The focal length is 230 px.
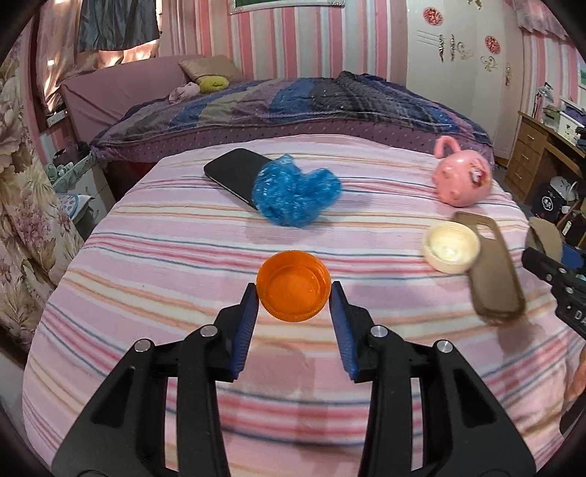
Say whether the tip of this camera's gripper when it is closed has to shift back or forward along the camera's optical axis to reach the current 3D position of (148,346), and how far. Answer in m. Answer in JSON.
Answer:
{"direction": "back", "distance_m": 0.069}

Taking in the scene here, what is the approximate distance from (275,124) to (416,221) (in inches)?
26.46

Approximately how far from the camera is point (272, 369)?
0.13m

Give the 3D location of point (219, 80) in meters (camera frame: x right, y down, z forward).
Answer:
(-0.611, -1.273, 1.504)

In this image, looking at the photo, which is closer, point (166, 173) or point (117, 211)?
point (117, 211)

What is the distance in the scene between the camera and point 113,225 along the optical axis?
25.7 centimetres

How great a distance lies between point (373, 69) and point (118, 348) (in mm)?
2960

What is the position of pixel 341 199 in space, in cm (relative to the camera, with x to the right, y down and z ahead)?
(6.1, -4.2, 27.4)

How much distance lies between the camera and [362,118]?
711mm

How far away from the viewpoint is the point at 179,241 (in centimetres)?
23.0

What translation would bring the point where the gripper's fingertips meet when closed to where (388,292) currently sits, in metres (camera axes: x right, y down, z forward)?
(0.082, 0.015, 0.045)

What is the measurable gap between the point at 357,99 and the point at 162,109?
109.9 cm

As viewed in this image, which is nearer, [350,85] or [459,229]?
[459,229]

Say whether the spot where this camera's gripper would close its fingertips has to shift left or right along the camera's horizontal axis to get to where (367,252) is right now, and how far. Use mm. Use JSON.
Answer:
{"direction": "right", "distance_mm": 73}

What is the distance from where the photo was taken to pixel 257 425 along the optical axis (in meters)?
0.10

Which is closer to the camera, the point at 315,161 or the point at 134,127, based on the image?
the point at 315,161

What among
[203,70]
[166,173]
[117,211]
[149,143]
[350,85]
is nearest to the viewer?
[117,211]

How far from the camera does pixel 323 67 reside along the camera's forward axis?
6.899 ft

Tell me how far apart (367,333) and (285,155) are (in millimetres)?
199

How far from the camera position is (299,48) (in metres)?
1.98

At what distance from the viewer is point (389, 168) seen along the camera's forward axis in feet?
1.04

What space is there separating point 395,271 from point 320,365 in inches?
4.29

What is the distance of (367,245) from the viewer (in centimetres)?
21.9

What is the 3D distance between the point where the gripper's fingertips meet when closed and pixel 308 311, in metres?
0.02

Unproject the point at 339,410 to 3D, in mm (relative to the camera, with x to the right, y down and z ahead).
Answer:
(30, 113, 110)

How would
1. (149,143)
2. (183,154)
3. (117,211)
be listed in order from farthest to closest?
(149,143)
(183,154)
(117,211)

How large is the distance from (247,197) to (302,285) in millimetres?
181
